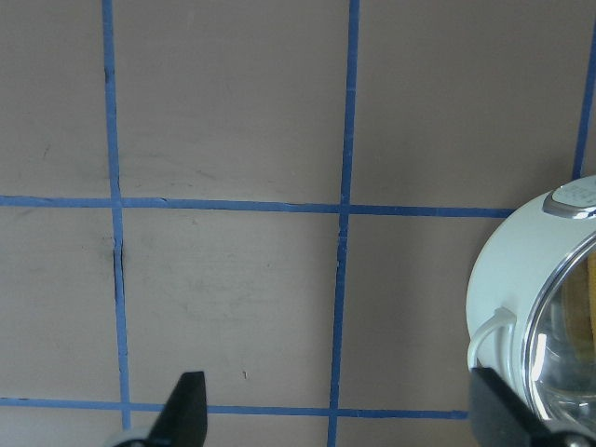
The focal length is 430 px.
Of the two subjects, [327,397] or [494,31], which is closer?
[494,31]

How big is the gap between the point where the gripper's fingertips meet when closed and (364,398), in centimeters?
37.0

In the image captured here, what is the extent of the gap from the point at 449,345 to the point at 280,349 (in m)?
0.189

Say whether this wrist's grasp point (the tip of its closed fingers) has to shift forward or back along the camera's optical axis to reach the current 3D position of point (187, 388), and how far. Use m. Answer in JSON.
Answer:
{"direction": "back", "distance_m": 0.029}

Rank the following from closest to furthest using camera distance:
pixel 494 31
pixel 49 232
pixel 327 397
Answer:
pixel 494 31 → pixel 49 232 → pixel 327 397

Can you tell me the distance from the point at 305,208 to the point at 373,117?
0.379 ft

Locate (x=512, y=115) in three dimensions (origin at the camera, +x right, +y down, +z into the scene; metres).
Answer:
(0.215, -0.109, 0.439)

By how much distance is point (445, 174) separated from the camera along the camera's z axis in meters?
0.449

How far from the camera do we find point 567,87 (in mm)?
433

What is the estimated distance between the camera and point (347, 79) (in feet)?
1.414

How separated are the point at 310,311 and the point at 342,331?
42 millimetres

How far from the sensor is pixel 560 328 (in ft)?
1.418

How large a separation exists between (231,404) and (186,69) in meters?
0.371

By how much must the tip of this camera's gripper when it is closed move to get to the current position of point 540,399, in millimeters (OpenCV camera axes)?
(181, 84, 186)

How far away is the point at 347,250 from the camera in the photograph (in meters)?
0.463

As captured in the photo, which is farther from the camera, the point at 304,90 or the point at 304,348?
the point at 304,348

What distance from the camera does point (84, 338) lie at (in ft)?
1.579

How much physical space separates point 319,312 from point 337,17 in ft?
1.002

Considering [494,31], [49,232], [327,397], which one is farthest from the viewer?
[327,397]

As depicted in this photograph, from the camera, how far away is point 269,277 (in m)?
0.469

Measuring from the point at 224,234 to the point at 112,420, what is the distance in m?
0.262

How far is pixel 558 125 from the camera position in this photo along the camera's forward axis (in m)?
0.440

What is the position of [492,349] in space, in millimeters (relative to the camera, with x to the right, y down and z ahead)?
(170, 113, 385)

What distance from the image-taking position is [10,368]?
0.488 m

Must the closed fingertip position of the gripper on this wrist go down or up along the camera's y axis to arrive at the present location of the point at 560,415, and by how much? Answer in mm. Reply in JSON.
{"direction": "down", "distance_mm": 107}

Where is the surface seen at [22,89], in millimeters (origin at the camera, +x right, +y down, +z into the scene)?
(-281, -134, 432)

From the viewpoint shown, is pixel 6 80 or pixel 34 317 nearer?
pixel 6 80
